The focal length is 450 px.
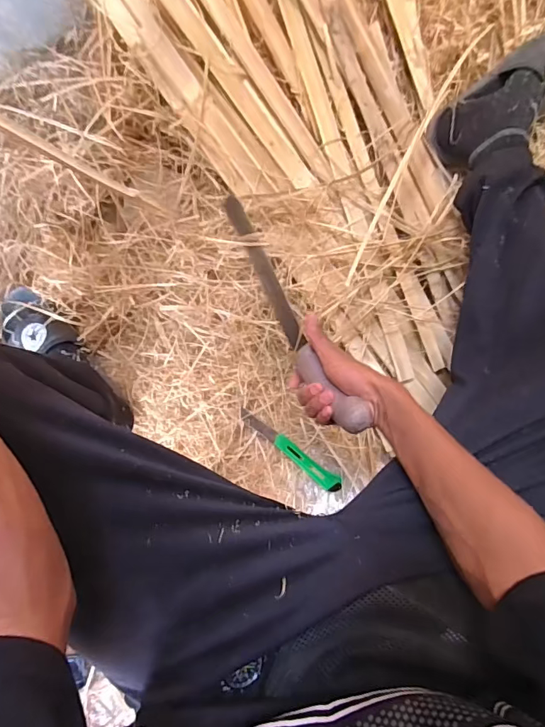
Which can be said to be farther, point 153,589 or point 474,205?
point 474,205

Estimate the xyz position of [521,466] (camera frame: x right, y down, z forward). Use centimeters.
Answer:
(25.1, 10.8, 43.9)

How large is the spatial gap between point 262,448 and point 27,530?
1.759ft

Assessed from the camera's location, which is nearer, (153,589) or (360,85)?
(153,589)

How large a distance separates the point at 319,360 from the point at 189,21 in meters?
0.55

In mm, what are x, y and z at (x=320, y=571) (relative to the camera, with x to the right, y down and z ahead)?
(42, 183, 365)

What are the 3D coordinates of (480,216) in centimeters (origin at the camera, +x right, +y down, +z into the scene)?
(27.8, -18.5, 64.4)

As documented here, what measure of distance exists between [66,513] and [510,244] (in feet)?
1.95

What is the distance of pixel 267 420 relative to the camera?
73.7 cm

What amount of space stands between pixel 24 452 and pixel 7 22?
2.338ft

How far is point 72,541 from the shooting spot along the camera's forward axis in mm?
285

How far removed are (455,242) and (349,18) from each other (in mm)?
359

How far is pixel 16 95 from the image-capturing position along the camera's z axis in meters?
0.76

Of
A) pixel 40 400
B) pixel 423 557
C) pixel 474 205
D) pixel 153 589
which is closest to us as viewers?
pixel 40 400

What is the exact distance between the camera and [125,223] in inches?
30.51

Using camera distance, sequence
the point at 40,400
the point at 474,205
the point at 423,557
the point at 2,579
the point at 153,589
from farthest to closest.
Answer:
the point at 474,205
the point at 423,557
the point at 153,589
the point at 40,400
the point at 2,579

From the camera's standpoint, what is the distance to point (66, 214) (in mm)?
768

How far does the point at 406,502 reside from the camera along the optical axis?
43.1 cm

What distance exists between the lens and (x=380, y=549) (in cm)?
39.0

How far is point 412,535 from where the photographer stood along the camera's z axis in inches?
15.94

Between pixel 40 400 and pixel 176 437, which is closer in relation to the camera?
pixel 40 400

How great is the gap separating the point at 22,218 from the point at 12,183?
48 millimetres

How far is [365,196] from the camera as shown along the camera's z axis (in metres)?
0.75
